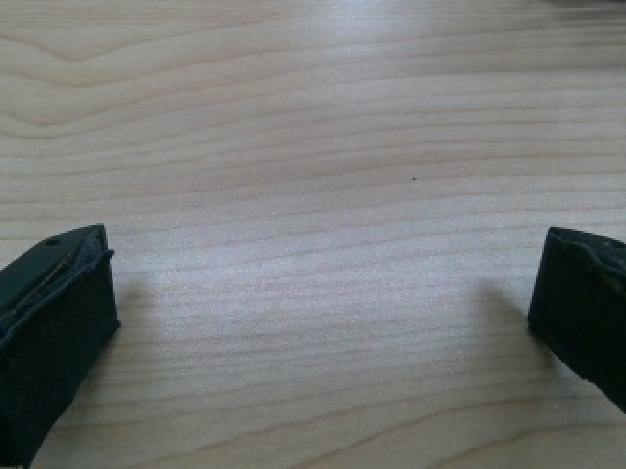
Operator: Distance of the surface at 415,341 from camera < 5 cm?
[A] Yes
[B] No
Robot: B
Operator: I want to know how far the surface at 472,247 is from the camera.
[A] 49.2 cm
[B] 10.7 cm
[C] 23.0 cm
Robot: B
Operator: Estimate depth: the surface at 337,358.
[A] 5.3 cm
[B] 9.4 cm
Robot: B
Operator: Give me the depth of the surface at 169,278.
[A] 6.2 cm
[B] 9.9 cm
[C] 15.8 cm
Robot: B
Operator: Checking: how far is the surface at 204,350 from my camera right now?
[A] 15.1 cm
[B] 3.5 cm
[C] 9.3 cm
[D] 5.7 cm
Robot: C
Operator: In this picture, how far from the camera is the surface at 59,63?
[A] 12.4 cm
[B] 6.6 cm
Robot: A
